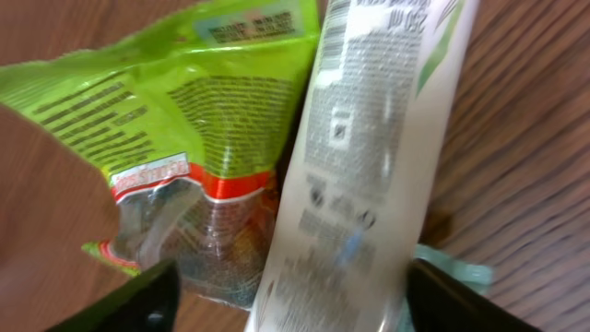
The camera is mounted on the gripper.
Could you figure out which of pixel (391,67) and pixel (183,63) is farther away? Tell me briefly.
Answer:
pixel (183,63)
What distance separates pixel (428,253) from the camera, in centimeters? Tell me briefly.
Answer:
13 cm or so.
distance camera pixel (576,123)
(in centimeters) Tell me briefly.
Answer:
Maybe 12 cm.
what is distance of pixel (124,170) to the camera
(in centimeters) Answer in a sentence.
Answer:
That's 14 cm.
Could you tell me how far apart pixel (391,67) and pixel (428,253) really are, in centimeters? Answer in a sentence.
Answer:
That's roughly 8 cm.
